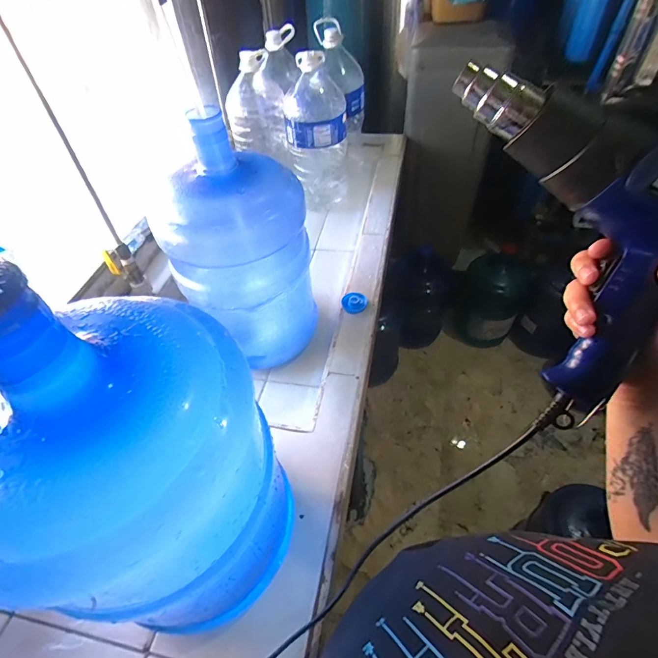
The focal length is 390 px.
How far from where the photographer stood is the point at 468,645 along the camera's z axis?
21.3 centimetres

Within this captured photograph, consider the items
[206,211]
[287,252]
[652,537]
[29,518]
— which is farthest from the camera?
[287,252]

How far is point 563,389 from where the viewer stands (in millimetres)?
323

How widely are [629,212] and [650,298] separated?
0.227 feet

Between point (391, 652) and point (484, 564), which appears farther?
point (484, 564)

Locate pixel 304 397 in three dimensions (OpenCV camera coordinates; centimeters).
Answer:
(-4.9, 13.5, 77.3)

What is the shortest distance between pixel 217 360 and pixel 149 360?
5.1 cm

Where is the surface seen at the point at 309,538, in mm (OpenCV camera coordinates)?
(-28, 297, 552)

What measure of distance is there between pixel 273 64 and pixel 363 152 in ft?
1.129

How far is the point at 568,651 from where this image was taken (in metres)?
0.193

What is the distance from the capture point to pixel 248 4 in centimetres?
141.4

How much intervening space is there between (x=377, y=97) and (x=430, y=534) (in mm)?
1537

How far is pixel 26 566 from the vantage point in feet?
0.758

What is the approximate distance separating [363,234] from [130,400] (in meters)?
0.791

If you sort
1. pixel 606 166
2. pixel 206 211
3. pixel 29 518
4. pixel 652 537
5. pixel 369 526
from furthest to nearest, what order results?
pixel 369 526, pixel 206 211, pixel 652 537, pixel 606 166, pixel 29 518

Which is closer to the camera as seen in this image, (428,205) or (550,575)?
(550,575)

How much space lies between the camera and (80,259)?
74.6 cm

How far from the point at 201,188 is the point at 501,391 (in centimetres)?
148.3

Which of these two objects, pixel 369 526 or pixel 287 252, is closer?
pixel 287 252

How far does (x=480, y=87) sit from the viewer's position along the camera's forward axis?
0.278m

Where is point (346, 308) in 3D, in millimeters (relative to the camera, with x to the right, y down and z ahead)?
(37, -43, 825)

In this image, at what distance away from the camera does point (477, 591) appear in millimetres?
244

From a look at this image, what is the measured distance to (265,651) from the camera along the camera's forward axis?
1.566ft
